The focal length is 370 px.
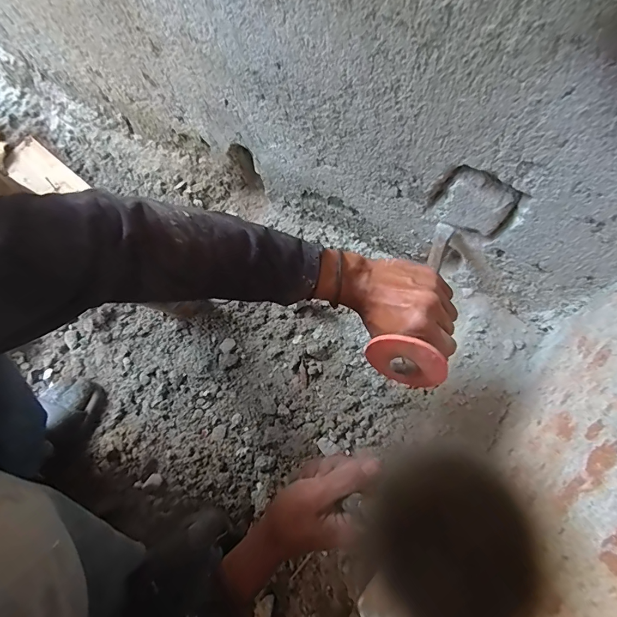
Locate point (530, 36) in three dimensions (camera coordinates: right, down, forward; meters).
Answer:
(0.160, -0.196, 0.267)

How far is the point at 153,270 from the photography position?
0.274 m

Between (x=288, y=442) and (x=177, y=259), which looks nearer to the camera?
(x=177, y=259)

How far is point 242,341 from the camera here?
61.8cm

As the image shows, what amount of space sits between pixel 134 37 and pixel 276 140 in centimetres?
23.0

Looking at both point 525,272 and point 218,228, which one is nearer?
point 218,228

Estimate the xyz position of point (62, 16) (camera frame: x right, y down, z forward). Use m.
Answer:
(-0.361, -0.429, 0.544)

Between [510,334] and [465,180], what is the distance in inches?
9.28

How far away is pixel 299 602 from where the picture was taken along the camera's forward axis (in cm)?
46.7

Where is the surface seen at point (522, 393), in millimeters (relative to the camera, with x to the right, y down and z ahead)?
(262, 104, 453)

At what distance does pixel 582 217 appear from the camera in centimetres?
35.6

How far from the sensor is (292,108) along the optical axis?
0.445m

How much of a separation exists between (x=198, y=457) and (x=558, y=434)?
1.501 feet

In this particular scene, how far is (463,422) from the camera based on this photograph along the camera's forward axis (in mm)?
475

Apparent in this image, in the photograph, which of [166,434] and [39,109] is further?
[39,109]

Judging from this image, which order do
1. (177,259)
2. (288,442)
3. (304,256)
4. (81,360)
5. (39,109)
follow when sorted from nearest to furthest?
1. (177,259)
2. (304,256)
3. (288,442)
4. (81,360)
5. (39,109)

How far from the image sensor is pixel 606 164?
0.307 m

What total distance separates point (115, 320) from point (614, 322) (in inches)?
26.95

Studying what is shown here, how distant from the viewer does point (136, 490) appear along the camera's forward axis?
20.79 inches

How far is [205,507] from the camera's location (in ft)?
1.688

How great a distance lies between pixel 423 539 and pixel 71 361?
1.942 feet

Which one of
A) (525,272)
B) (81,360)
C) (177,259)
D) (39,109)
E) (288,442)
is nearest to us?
(177,259)

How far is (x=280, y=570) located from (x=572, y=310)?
49.9 centimetres
